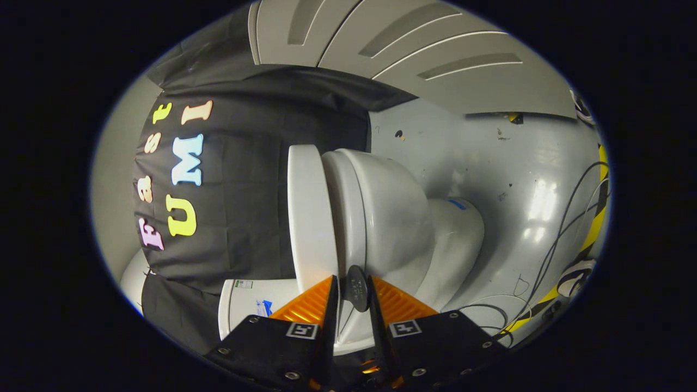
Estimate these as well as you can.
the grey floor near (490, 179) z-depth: 42.7 centimeters
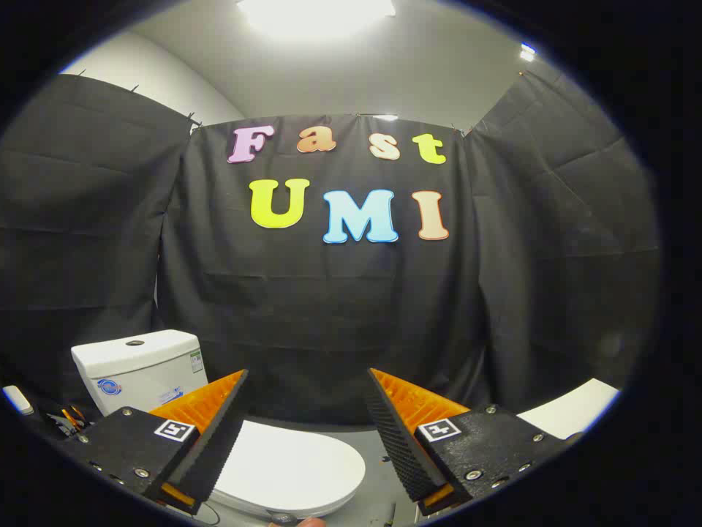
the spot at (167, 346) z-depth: 41.0 centimeters
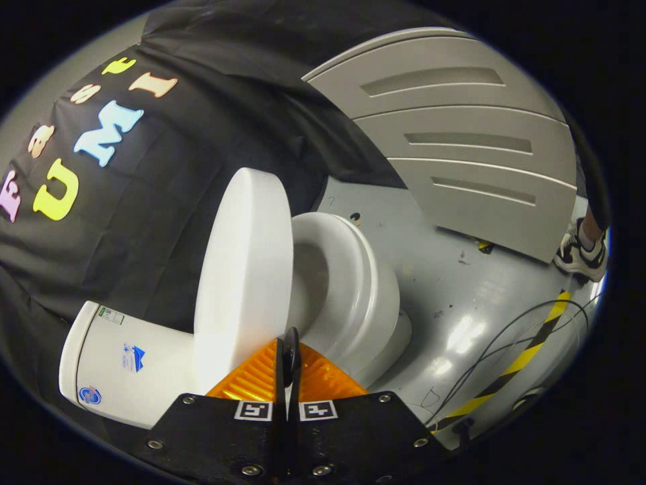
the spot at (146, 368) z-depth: 25.1 centimeters
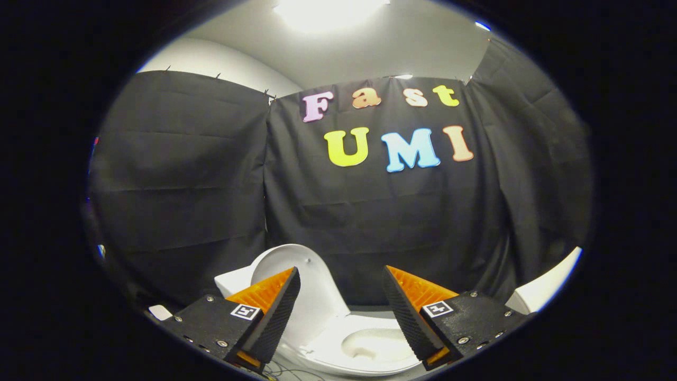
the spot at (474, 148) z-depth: 91.0 centimeters
